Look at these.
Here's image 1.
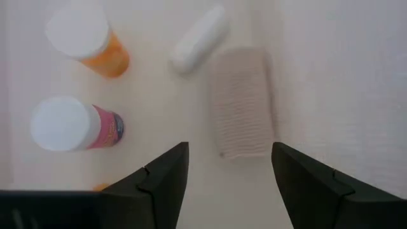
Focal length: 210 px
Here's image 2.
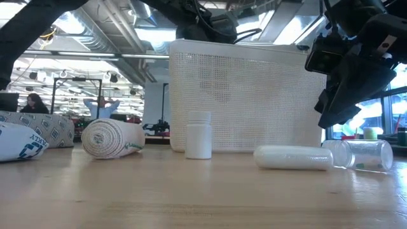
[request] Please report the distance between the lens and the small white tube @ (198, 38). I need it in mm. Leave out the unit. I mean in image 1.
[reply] 214
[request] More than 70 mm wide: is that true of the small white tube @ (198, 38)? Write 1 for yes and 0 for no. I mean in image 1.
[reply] 0
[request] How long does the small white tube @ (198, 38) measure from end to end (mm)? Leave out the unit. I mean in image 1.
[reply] 80
